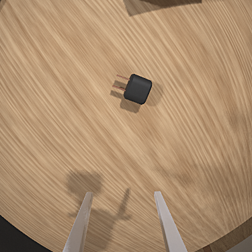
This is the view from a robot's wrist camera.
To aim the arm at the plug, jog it 1 cm to the right and 8 cm up.
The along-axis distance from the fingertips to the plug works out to 6 cm.
